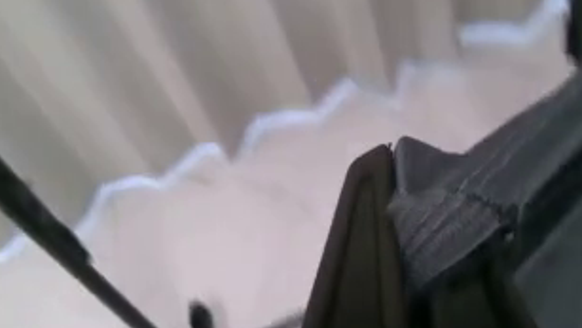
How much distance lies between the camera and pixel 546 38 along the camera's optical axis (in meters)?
1.488

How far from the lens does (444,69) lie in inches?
59.51

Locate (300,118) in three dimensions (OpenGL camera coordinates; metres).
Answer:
(0.031, 0.110, -1.535)

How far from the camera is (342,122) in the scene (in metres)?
1.499

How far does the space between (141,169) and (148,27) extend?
39.0 centimetres

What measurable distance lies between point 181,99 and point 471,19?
0.731 m

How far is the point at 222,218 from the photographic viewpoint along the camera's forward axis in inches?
55.45

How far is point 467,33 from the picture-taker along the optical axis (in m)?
1.522

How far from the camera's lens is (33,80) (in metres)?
1.332

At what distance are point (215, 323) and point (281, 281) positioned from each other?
0.155 meters

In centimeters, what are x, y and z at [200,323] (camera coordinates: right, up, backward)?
(-17.1, -31.2, -120.4)

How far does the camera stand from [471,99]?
142.9 cm

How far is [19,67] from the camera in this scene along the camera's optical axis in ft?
4.286

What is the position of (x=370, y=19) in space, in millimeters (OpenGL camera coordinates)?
(183, 318, -1363)

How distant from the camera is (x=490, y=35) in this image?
152.8cm

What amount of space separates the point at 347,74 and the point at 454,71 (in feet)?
0.866
